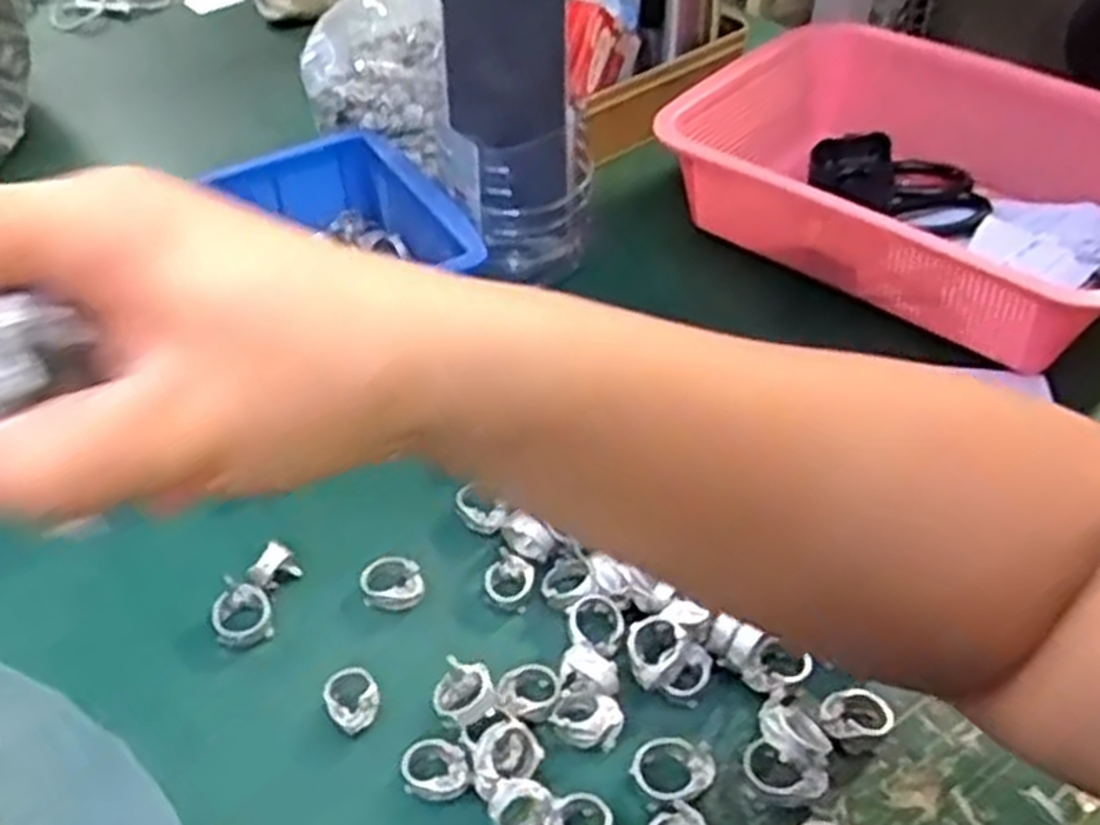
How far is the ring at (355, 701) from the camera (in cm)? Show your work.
Opposite edges: (350, 666), (350, 737)
Physical size: about 3.1 cm
Apparent size = 737 - 666 = 71 px
Focal length: about 1040 px
Distance = focal length * physical size / apparent size = 1040 * 3.1 / 71 = 45.4 cm
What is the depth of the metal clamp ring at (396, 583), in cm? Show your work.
Opposite edges: (358, 584), (426, 584)
Physical size: about 3.3 cm
Apparent size = 426 - 358 = 68 px
Distance = focal length * physical size / apparent size = 1040 * 3.3 / 68 = 50.5 cm
